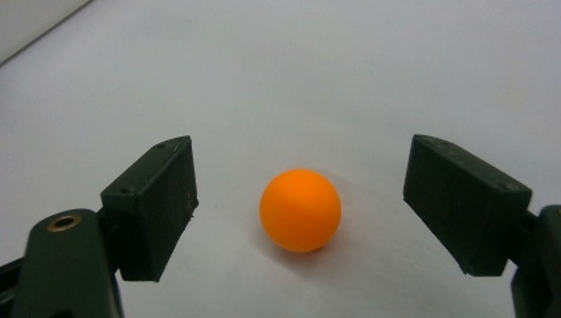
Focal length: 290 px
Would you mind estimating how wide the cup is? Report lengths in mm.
Not visible

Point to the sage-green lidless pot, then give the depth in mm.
No sage-green lidless pot visible

Point to a ball, then give the depth in mm.
(301, 211), 132mm

